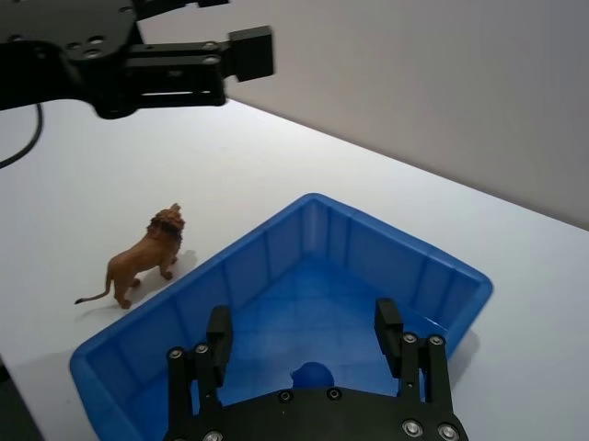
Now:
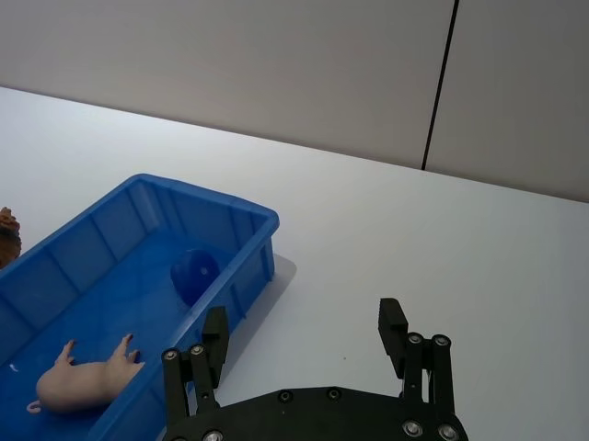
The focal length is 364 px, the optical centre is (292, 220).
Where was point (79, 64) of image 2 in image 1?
hidden
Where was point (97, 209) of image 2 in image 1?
[272, 225]
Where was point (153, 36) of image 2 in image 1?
[327, 41]
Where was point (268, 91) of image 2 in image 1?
[445, 119]
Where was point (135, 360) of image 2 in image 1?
hidden
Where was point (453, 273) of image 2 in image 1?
out of view
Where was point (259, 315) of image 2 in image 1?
hidden
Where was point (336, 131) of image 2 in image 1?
[519, 178]
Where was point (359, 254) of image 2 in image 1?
[560, 342]
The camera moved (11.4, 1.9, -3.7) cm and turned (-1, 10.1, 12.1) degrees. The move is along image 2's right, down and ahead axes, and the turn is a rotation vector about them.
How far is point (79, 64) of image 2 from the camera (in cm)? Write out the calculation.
In image 1: hidden, so can't triangulate
Estimated depth ≈ 64.2 cm
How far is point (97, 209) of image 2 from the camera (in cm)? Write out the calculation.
In image 1: (272, 225)
Lens distortion: small
With the camera's turn undone = (272, 225) rotated by (1, -10.1, -12.1) degrees = (208, 230)
Disparity in x = 208 − 97 = 111 px
Pixels from centre = 208 − 292 = -84 px
Depth = (focal length × move right − pixels from centre × move ahead) / disparity = (364 × 11.4 − (-84) × (-3.7)) / 111 = (4149.6 − 310.8) / 111 = 3838.8 / 111 = 34.6 cm
